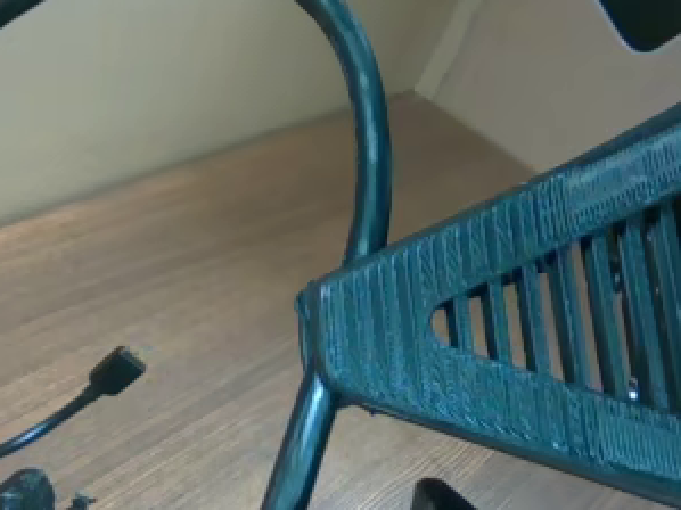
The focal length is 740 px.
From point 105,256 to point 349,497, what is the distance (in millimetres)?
269

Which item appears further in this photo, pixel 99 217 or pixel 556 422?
pixel 99 217

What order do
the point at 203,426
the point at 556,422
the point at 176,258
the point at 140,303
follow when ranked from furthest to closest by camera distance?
the point at 176,258, the point at 140,303, the point at 203,426, the point at 556,422

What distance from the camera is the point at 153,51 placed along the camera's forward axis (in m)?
0.59

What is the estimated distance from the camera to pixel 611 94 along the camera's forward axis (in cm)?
87.9

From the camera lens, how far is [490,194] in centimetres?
87.9

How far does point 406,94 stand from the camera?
1.00m

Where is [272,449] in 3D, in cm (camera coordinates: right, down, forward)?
(-4.9, 13.5, 51.2)

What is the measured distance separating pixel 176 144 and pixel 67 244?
0.16m

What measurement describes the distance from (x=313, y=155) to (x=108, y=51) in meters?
0.30

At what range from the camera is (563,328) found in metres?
0.10

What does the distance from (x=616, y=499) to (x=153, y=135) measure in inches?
19.13

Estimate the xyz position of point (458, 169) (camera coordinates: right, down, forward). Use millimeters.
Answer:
(135, -100, 893)

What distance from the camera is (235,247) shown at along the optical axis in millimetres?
654

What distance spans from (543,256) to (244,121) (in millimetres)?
685

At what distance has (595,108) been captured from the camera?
0.89 meters

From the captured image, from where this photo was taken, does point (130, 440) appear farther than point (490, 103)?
No

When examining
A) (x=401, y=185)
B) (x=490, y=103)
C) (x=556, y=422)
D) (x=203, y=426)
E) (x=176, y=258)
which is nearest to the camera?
(x=556, y=422)

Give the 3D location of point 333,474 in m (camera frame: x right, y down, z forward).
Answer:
(-0.006, 0.152, 0.515)

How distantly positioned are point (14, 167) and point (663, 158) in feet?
1.78

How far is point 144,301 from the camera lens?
567mm

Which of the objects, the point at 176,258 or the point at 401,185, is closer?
the point at 176,258

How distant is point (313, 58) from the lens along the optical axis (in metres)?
0.79
